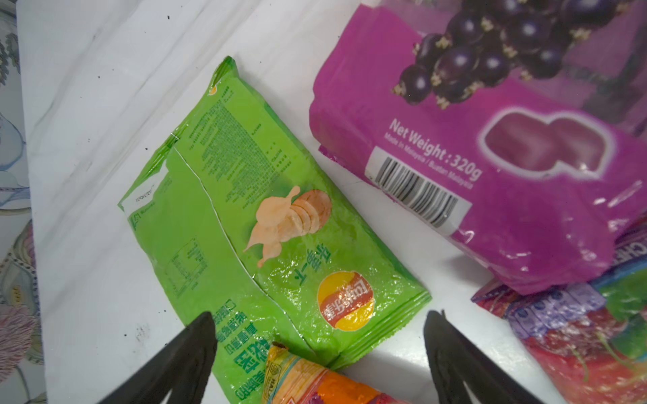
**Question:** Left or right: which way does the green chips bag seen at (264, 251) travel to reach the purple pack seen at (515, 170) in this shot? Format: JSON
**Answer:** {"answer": "right"}

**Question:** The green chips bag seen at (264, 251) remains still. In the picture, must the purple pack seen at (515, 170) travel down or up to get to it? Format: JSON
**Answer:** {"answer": "down"}

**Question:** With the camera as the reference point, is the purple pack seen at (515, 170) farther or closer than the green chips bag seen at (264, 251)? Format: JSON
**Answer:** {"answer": "closer"}

